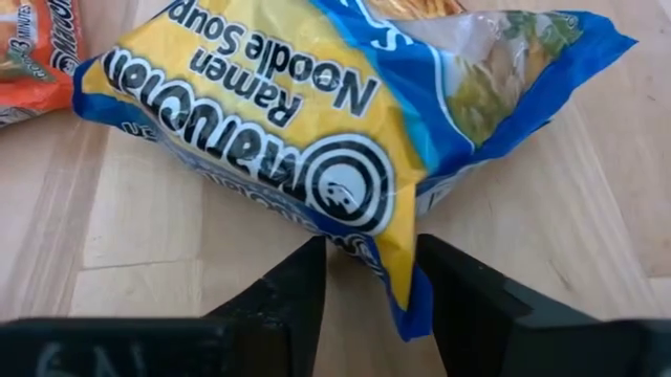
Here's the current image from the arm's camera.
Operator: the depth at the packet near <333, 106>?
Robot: 7.2 centimeters
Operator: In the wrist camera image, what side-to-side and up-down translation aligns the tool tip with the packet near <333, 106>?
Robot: Left 1.1 centimeters and up 4.7 centimeters
